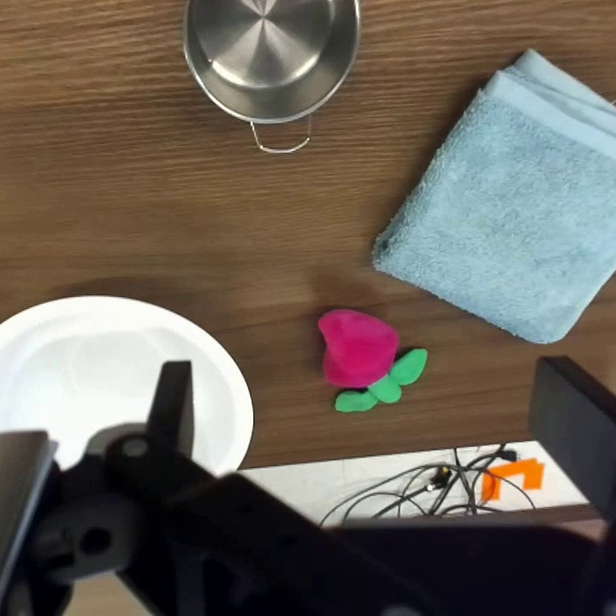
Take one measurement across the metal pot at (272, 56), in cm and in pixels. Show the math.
True size ≈ 9.2 cm
Opposite edges: (193, 76), (346, 76)
Size in the image = 346 - 193 = 153 px
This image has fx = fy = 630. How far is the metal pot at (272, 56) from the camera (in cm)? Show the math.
Distance = focal length * true size / size in the image = 630 * 9.2 / 153 = 37.9 cm
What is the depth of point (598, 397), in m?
0.136
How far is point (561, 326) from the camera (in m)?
0.464
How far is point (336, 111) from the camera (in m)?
0.415
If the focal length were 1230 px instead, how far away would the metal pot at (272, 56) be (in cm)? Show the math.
Distance = focal length * true size / size in the image = 1230 * 9.2 / 153 = 74.0 cm
